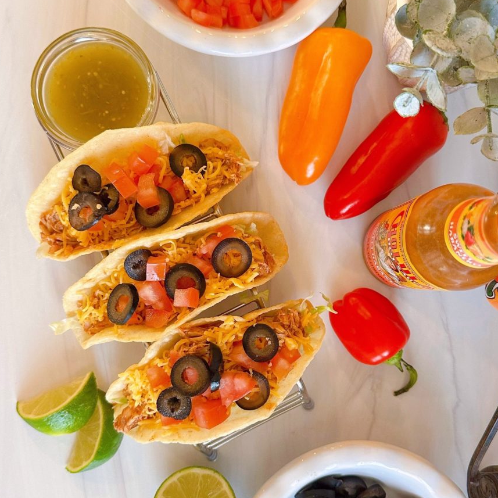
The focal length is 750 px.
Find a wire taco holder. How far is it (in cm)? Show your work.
Location: (242, 308)
Opposite edges: (158, 78), (269, 421)
Apparent size = sqrt((269 - 158)^2 + (421 - 78)^2) = 361 px
Actual size: about 20.2 cm
Depth = focal length * actual size / apparent size = 750 * 20.2 / 361 = 42.0 cm
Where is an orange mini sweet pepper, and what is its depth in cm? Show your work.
Location: (319, 97)
Opposite edges: (294, 179), (344, 1)
Apparent size = sqrt((344 - 294)^2 + (179 - 1)^2) = 185 px
Actual size: about 10.2 cm
Depth = focal length * actual size / apparent size = 750 * 10.2 / 185 = 41.4 cm
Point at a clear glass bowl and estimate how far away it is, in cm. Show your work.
Location: (63, 49)
Opposite edges: (32, 95), (147, 57)
Apparent size = sqrt((147 - 32)^2 + (95 - 57)^2) = 121 px
Actual size: about 6.4 cm
Depth = focal length * actual size / apparent size = 750 * 6.4 / 121 = 39.7 cm
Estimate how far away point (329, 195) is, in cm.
42.4
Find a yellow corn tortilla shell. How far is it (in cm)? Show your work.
Location: (149, 243)
Opposite edges: (56, 330), (279, 228)
Apparent size = sqrt((279 - 56)^2 + (330 - 228)^2) = 245 px
Actual size: about 12.8 cm
Depth = focal length * actual size / apparent size = 750 * 12.8 / 245 = 39.2 cm
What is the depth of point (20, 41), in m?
0.420
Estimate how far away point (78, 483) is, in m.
0.425
